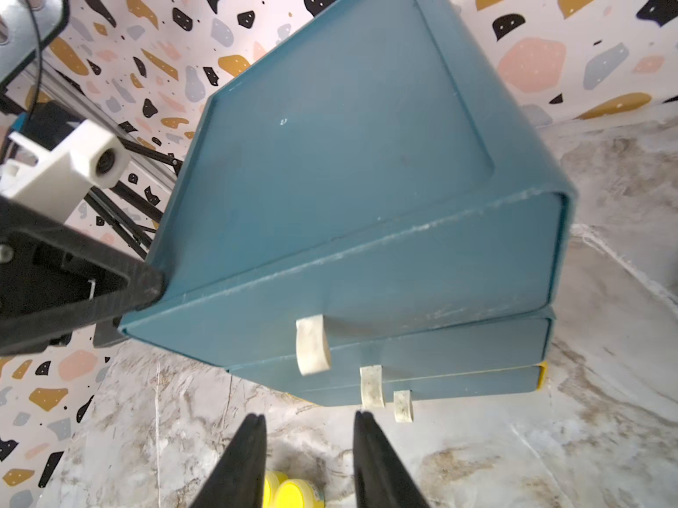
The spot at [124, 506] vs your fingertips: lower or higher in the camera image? lower
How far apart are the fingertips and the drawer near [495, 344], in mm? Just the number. 106
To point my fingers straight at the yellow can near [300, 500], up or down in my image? down
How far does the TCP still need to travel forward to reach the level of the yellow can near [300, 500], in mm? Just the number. 74
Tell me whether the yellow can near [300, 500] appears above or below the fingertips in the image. below
